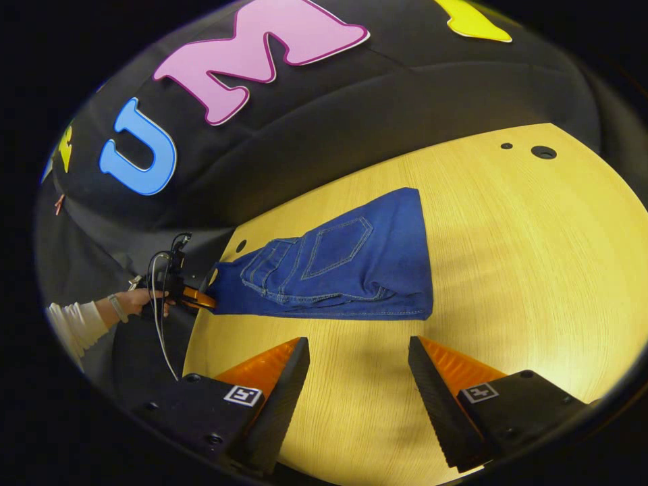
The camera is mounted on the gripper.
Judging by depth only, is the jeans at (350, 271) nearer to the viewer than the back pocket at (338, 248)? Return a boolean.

True

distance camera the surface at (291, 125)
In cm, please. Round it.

Approximately 38 centimeters.

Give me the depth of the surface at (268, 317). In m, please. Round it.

Approximately 0.38 meters.

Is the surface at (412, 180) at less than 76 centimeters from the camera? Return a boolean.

True

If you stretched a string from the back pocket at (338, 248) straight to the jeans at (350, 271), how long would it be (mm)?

Approximately 60 millimeters.

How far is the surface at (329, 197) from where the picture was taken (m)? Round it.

Approximately 0.49 meters.

